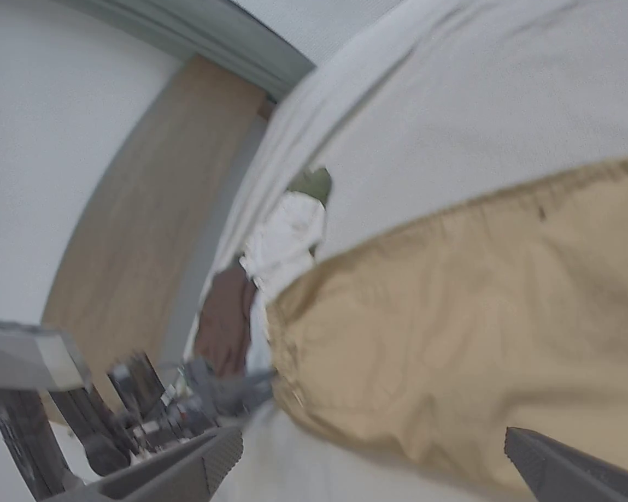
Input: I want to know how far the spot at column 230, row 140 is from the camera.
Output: 46.4 inches
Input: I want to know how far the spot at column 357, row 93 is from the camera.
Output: 24.1 inches
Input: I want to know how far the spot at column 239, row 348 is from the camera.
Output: 18.8 inches
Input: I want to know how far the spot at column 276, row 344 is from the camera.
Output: 14.0 inches
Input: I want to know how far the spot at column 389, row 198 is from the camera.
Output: 14.3 inches
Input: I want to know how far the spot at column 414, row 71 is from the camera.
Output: 17.9 inches
